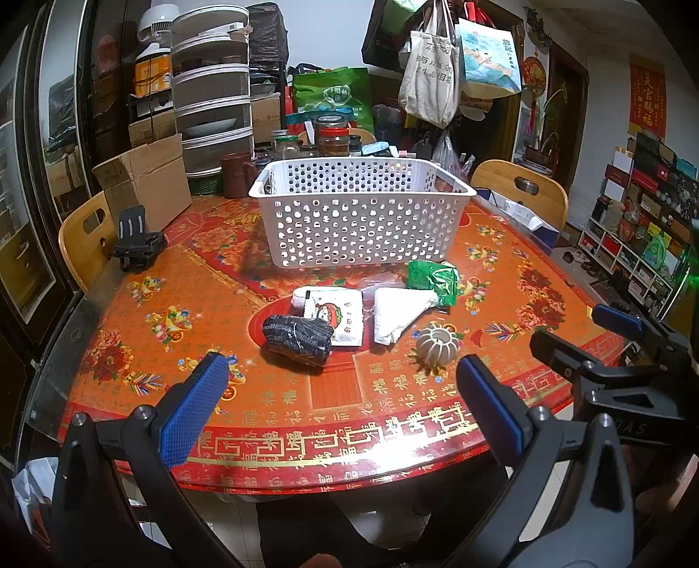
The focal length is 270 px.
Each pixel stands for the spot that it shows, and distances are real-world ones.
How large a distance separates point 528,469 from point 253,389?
0.24 m

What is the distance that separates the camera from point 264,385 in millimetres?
244

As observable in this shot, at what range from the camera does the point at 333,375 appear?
0.841ft

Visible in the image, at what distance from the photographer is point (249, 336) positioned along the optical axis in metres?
0.29

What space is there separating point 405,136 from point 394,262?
1127 mm

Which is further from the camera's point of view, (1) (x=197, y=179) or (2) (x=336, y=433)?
(1) (x=197, y=179)

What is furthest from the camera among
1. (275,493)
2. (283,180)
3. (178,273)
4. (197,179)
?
(197,179)

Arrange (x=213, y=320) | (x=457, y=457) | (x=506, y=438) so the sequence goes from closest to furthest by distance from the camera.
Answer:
(x=506, y=438) < (x=457, y=457) < (x=213, y=320)

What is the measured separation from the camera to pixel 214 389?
0.308ft

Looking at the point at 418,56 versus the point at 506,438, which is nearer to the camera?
the point at 506,438

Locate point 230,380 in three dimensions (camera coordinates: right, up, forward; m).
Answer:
(-0.113, -0.105, 0.244)

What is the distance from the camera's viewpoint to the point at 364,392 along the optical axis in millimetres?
240

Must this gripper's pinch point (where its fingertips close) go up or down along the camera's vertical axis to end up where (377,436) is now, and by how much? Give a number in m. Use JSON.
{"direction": "down", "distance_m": 0.104}

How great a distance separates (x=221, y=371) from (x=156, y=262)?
43.0 cm

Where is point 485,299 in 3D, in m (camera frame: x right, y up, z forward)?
(0.203, -0.030, 0.344)

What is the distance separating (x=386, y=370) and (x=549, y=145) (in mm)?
2546

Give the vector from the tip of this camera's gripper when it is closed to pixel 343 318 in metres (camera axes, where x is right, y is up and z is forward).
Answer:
(0.002, -0.009, 0.157)

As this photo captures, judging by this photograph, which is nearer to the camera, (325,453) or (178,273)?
(325,453)

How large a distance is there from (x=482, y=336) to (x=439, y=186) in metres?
0.27

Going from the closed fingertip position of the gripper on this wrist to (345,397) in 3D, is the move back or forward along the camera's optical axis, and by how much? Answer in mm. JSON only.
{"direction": "forward", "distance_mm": 106}

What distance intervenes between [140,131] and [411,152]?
1283 mm

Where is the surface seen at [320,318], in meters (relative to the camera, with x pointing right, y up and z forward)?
(-0.022, -0.041, 0.266)

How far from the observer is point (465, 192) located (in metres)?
0.35

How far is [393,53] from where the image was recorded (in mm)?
828

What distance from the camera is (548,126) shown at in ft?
5.28

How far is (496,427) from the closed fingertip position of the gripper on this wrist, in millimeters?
82

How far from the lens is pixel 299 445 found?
7.72 inches
